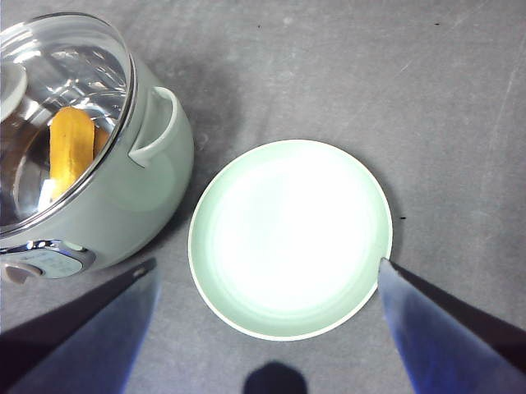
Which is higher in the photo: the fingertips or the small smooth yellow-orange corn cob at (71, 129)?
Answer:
The small smooth yellow-orange corn cob at (71, 129).
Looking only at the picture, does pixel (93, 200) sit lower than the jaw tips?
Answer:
No.
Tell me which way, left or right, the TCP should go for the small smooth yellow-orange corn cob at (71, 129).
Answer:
Left.
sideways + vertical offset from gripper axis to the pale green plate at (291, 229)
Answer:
Right by 0.9 inches, down by 3.8 inches.
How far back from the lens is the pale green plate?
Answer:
15.0 inches.
